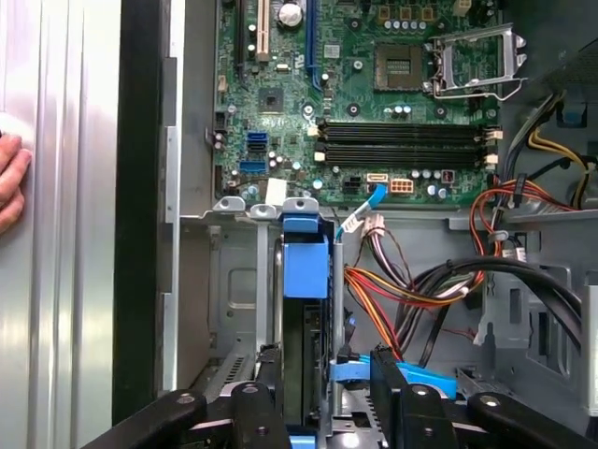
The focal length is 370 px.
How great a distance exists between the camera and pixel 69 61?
341 millimetres

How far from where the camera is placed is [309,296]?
179 mm

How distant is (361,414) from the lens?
0.828ft

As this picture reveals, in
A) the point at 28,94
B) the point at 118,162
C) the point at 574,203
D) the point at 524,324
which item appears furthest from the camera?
the point at 28,94

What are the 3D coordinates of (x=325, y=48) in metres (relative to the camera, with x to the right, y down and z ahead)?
(0.024, -0.159, 0.323)

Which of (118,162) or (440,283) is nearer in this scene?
(118,162)

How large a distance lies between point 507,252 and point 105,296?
1.146ft

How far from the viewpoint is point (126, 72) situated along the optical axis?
0.539 feet

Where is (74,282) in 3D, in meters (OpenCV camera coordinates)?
(-0.208, 0.049, 0.339)

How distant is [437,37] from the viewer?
0.315 m

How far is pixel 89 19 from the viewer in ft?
1.122

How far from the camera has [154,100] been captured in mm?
164

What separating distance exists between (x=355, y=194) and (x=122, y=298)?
0.689ft

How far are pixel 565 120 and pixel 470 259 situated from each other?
0.576ft

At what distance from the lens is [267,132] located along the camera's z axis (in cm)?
32.1

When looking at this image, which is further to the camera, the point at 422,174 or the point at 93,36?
the point at 93,36

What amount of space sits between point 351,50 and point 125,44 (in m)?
0.214

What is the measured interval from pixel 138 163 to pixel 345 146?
0.190 meters

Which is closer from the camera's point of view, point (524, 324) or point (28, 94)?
point (524, 324)

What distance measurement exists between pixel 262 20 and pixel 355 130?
4.86 inches

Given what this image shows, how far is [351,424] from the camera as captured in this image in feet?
0.781

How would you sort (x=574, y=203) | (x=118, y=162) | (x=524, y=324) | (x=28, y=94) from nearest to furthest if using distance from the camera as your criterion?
(x=118, y=162)
(x=524, y=324)
(x=574, y=203)
(x=28, y=94)

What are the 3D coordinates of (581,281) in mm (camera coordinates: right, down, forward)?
(170, 31, 219)
